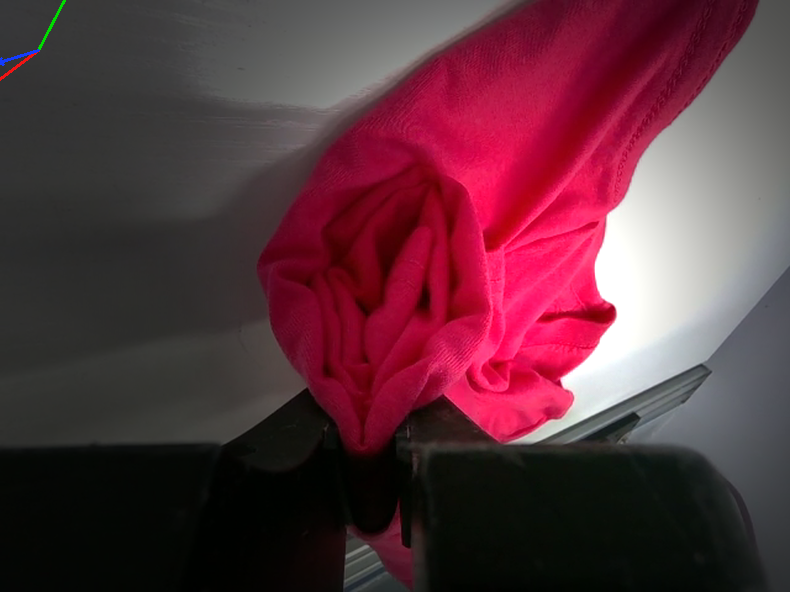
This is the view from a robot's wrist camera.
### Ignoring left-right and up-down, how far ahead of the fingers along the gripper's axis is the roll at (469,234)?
0.015 m

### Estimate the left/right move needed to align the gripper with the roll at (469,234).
Right 0.025 m

